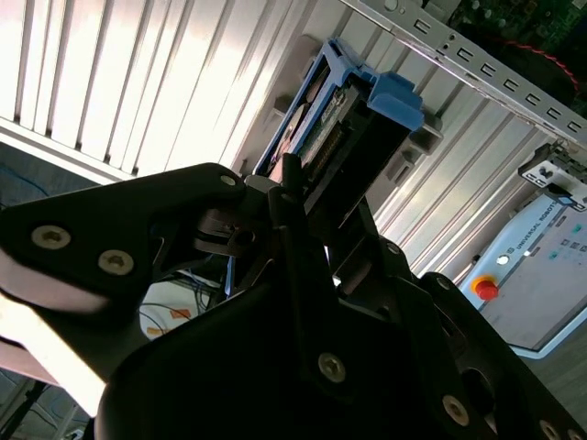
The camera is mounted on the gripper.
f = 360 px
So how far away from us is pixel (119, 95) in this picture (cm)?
45.1 centimeters
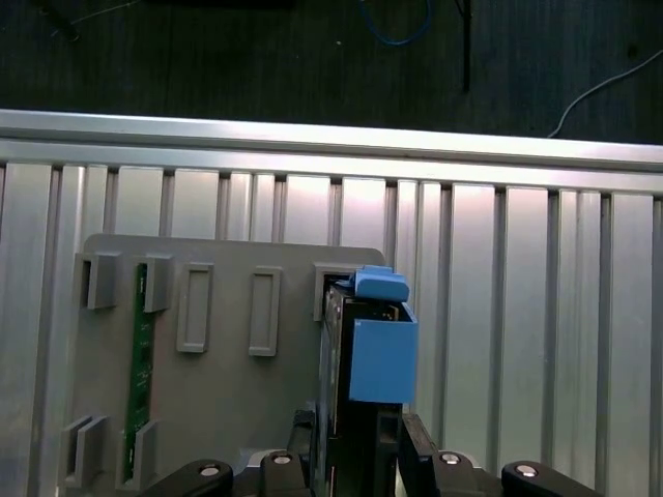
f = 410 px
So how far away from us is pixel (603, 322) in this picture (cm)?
29.5 centimeters
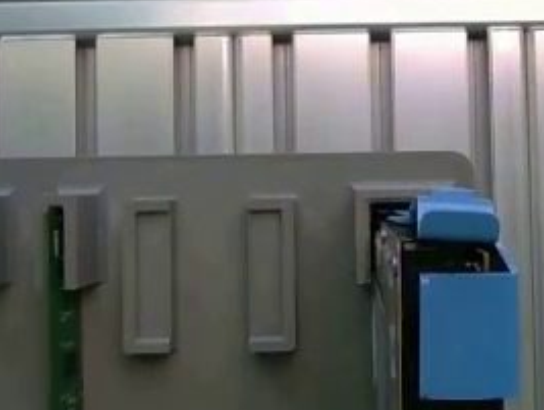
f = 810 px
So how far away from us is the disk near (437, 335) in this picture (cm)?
16.3 centimeters
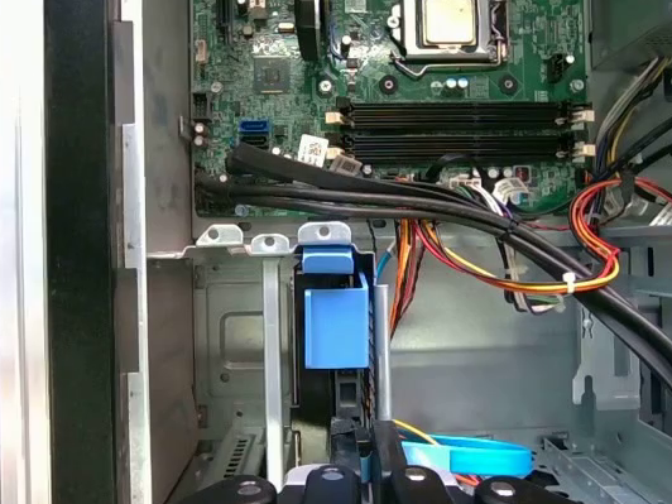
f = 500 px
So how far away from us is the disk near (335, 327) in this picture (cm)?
16.3 centimeters
